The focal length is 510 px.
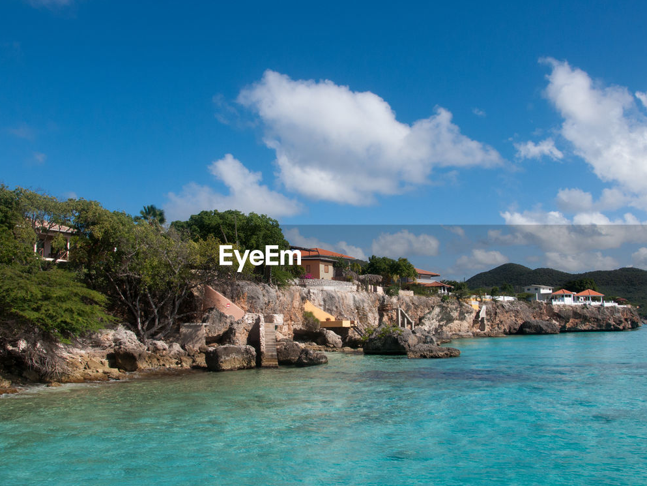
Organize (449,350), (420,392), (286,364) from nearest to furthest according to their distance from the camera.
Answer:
(420,392), (286,364), (449,350)

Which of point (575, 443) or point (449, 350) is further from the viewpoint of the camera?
point (449, 350)

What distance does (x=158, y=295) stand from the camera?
88.4 ft

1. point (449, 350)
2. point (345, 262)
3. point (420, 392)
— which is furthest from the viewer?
point (345, 262)

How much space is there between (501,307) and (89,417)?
57.9m

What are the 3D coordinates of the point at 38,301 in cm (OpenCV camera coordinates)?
(-939, 192, 1674)

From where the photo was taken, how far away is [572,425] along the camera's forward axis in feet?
38.7

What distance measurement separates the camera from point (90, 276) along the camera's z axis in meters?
26.3

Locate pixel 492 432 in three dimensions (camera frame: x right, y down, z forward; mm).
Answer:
(3751, 4205, 11174)

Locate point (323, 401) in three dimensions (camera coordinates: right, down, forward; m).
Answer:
(0.00, 4.66, 14.85)

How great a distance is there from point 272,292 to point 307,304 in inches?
186

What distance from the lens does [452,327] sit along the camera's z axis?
5579 cm

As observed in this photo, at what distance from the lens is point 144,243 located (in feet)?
83.7

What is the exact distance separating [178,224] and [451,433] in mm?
34797

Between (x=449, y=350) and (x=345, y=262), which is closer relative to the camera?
(x=449, y=350)

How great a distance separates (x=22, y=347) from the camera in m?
18.0

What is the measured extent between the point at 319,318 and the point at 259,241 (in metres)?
7.57

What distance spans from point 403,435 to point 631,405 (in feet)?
25.4

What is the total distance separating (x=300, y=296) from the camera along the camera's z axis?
37917 mm

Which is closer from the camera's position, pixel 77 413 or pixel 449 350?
pixel 77 413

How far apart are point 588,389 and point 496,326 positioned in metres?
47.3

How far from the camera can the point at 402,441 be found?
1043 centimetres

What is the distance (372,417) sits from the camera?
1264cm
